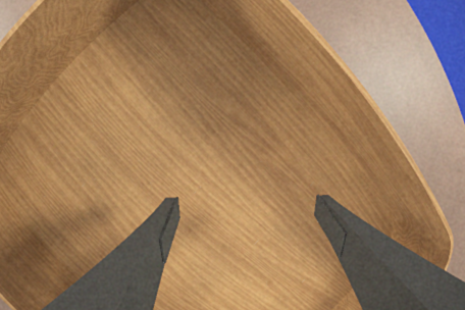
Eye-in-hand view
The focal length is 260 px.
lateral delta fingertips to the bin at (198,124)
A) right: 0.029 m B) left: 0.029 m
B
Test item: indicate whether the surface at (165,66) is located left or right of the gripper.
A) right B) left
B
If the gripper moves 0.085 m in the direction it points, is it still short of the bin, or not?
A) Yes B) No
B
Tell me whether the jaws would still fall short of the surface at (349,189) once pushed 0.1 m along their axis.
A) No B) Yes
A
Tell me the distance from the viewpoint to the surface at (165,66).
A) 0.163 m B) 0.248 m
A
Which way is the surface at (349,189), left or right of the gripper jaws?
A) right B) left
A
